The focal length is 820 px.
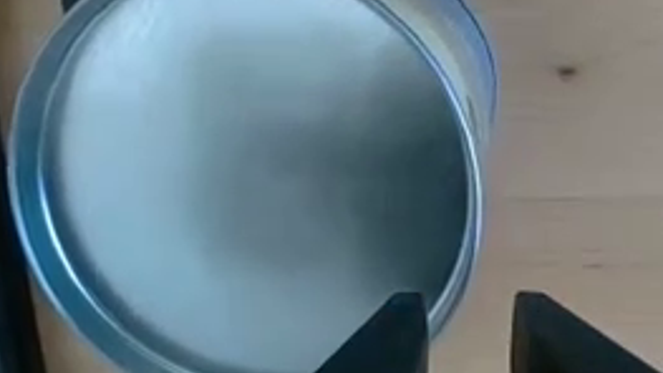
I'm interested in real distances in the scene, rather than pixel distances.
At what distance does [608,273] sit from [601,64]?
54 millimetres

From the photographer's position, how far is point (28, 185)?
0.126 metres

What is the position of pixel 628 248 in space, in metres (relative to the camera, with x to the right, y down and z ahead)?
(0.076, 0.016, 0.202)

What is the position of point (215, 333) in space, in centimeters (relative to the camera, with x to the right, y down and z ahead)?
(-1.8, 2.3, 13.1)

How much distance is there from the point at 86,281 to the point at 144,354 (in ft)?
0.048

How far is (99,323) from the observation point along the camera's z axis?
130 mm

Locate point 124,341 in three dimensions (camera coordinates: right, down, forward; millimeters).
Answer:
(-32, 24, 130)

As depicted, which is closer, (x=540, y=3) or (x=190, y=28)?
(x=190, y=28)

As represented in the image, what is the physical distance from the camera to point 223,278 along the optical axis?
13.0 cm

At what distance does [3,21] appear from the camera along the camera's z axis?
0.221 m

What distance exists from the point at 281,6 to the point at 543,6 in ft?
0.314

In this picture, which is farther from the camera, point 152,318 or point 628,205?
point 628,205

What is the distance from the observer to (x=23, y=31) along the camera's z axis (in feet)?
0.723

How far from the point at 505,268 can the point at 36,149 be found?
126 mm

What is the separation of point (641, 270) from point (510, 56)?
64mm

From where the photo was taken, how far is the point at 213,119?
0.405 feet

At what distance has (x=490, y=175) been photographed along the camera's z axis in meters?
0.205

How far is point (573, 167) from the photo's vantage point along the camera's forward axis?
19.9 cm

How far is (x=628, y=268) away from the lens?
8.00 inches
